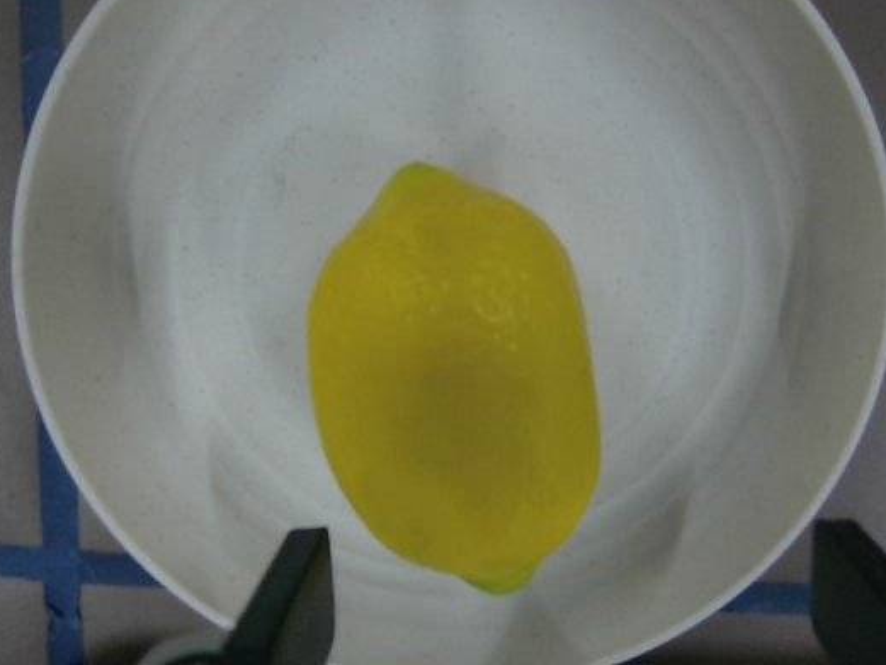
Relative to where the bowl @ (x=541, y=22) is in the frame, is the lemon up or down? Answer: down
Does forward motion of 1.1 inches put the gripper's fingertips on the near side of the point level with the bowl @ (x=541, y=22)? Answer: Yes
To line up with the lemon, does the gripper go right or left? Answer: left
